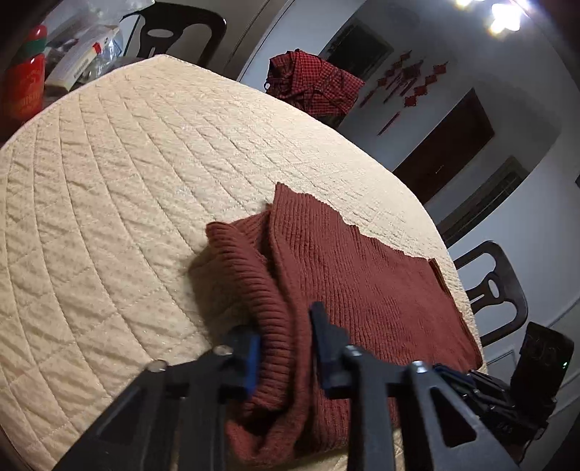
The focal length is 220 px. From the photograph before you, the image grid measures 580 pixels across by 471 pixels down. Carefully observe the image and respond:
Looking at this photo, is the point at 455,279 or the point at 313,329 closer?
the point at 313,329

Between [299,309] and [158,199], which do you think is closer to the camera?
[299,309]

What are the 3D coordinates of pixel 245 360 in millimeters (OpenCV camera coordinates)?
(-15, 41, 74)

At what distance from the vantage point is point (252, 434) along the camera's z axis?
0.079 metres

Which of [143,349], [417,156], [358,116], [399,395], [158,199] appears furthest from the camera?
[358,116]

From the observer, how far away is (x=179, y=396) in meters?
0.061

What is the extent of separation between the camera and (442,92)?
1.513 metres

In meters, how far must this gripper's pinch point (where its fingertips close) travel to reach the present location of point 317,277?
0.033

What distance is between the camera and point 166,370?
0.211 feet

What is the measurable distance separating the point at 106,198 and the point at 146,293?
0.246ft

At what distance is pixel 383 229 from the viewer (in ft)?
1.019

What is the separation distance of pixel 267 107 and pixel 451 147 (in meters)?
2.816

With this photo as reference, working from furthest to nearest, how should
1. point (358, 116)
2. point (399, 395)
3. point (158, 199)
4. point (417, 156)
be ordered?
point (358, 116) → point (417, 156) → point (158, 199) → point (399, 395)

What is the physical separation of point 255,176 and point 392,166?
250.9 centimetres

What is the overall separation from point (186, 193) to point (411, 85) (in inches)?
120.85

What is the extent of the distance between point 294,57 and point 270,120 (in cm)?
77.4

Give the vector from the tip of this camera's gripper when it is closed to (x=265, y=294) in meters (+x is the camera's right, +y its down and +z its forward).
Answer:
(-0.010, -0.012, -0.021)

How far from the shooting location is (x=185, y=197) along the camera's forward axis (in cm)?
15.1

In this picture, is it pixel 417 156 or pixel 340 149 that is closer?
pixel 340 149

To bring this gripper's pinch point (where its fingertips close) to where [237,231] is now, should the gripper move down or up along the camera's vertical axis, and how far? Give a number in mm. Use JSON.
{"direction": "up", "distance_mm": 46}

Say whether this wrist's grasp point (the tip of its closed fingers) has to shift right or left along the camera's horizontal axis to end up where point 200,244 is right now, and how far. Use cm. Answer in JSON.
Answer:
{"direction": "left", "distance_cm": 5.5}

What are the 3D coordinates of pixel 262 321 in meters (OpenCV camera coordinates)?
(-0.011, 0.035, 0.103)

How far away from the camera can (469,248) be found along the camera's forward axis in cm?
114.1

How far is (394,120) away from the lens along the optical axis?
2.103 m

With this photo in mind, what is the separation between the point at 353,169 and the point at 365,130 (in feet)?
8.893

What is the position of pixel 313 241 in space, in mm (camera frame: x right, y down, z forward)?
(21, -6, 170)

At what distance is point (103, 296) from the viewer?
0.273ft
